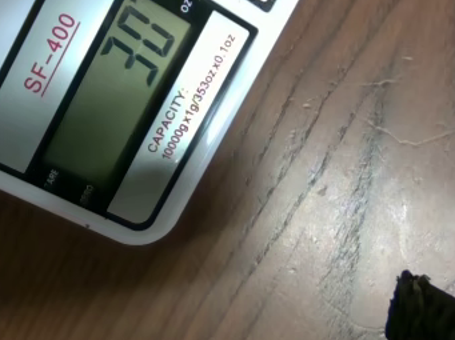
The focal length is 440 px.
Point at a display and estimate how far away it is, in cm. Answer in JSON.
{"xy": [130, 66], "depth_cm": 12.0}
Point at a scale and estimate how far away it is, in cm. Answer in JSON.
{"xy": [56, 68], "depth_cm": 11.6}
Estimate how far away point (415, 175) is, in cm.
15.1
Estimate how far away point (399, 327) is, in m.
0.097
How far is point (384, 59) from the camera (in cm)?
14.5
